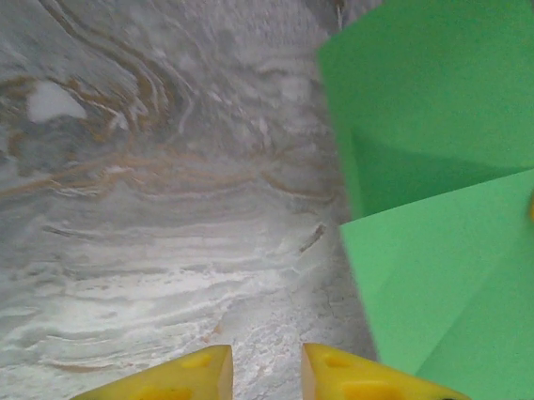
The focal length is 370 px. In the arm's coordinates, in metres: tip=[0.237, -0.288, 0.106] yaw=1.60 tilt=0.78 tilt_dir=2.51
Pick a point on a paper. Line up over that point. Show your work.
Paper: pixel (440, 86)
Where the gripper would land: (163, 326)
Offset right in the picture ≈ 0.108 m
Offset up in the picture ≈ 0.113 m
Picture right, in the arm's axes = (cos(yaw), sin(yaw)) = (cos(1.60), sin(1.60)) = (-0.029, 1.000)
Picture up, in the arm's axes = (-sin(yaw), cos(yaw)) = (-1.000, -0.029)
Move = offset right * picture right + offset up * picture up = 0.108 * (-0.029, 1.000) + 0.113 * (-1.000, -0.029) = (-0.116, 0.105) m
Goal = tip + move = (0.237, -0.288) + (-0.116, 0.105) = (0.121, -0.183) m
Distance to move = sqrt((-0.116)^2 + 0.105^2) = 0.156 m
Lined up before the move (within 0.02 m)? 0.156 >= 0.02, so no
